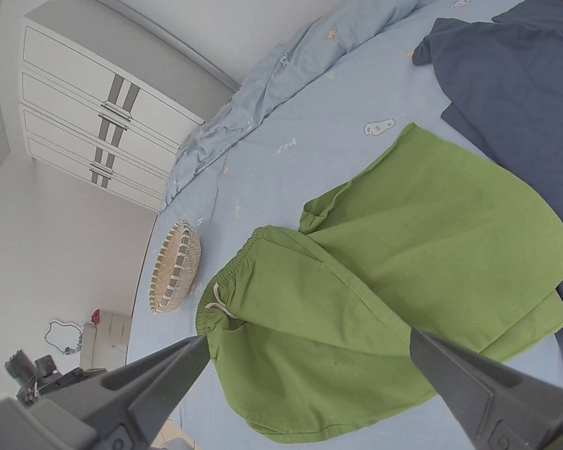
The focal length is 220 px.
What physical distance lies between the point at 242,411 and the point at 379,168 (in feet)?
1.274

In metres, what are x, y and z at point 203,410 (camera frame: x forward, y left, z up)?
(0.359, 0.173, -0.386)

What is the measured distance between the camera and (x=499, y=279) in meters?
0.124

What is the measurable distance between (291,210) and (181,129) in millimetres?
1377

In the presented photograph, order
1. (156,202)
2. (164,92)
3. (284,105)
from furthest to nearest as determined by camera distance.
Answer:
(156,202) > (164,92) > (284,105)

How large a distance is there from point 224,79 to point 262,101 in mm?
1196

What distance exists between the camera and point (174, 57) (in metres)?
1.244

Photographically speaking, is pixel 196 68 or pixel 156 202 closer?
pixel 196 68

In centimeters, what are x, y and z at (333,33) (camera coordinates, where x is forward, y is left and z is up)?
(45.9, -12.5, 51.6)

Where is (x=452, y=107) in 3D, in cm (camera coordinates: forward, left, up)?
(22.3, -23.0, 16.5)

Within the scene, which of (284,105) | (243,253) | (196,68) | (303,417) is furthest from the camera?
(196,68)

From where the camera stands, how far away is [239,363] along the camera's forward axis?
0.271m

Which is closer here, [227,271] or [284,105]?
[227,271]

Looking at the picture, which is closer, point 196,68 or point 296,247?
point 296,247

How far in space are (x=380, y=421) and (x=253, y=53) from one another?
1.882 m

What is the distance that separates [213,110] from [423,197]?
153.7 cm

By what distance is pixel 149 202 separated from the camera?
223.9cm

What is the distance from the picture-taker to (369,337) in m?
0.190

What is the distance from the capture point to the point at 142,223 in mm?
2460

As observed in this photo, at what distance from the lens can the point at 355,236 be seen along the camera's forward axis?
0.803 ft

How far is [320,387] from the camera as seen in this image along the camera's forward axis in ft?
0.696

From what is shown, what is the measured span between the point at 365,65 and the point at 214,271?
589mm

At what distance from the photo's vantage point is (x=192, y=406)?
1.280 feet
